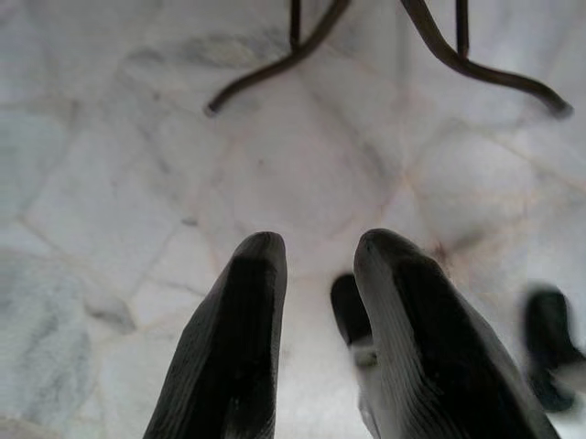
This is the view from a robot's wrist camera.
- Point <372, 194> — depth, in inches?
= 26.3
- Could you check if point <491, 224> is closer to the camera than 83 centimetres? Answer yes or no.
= yes
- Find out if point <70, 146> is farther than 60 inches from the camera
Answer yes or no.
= no
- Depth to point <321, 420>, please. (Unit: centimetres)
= 62.7
